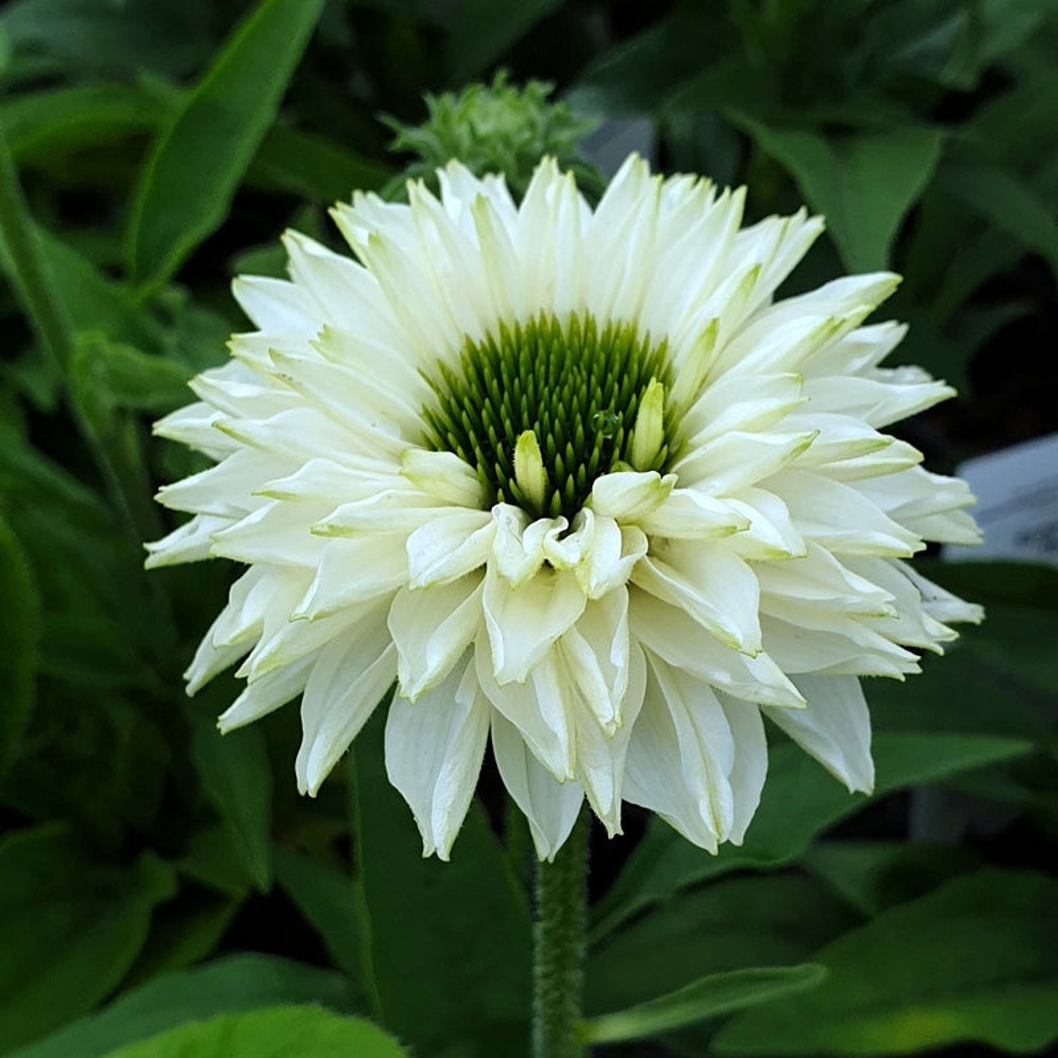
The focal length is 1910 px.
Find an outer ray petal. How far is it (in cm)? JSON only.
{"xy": [439, 755], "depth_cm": 19.4}
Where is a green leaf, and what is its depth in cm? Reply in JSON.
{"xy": [794, 815], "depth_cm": 23.7}
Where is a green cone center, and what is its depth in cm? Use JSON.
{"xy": [548, 405], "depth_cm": 21.6}
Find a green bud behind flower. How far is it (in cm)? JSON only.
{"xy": [493, 136], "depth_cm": 25.2}
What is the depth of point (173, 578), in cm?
30.1
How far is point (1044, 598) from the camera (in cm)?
29.3
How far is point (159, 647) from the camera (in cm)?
30.3
